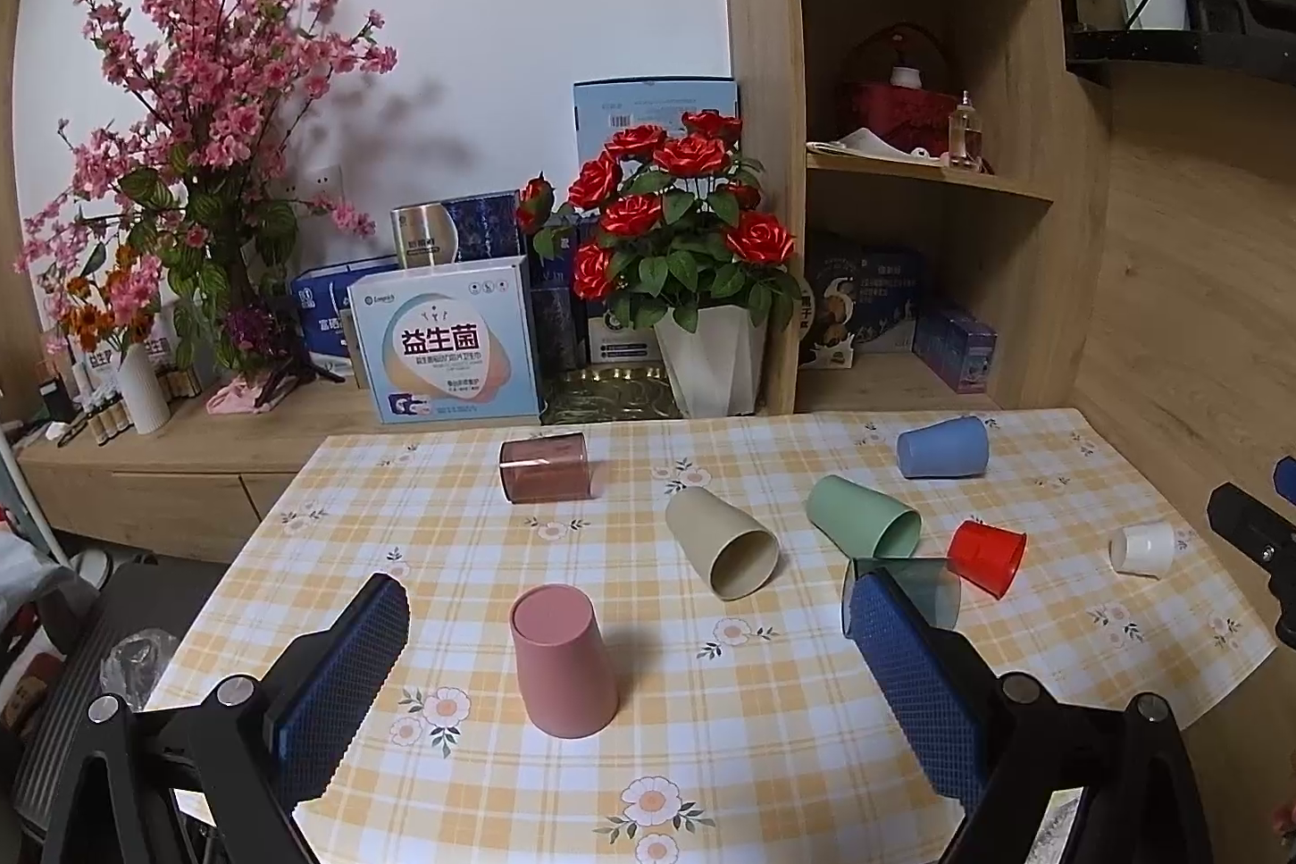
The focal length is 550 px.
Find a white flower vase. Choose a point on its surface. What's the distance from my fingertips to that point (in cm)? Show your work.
Where the fingertips would meet: at (625, 560), depth ~ 13.1 cm
White flower vase: at (711, 365), depth ~ 72.6 cm
Ahead = object depth - fingertip depth = 72.6 - 13.1 = 59.5 cm
Right of the fingertips ~ 11.4 cm
Down from the fingertips ~ -10.3 cm
Straight-line distance = sqrt(ahead**2 + right**2 + down**2) = sqrt(59.5**2 + 11.4**2 + (-10.3)**2) = 61.5 cm
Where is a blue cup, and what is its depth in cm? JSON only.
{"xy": [949, 449], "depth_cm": 56.0}
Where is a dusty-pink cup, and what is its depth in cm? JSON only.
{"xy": [563, 659], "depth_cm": 31.2}
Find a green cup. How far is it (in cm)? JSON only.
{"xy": [865, 523], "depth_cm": 45.1}
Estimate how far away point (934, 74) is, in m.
0.732
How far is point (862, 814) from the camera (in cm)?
26.8
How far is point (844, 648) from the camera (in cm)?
39.9
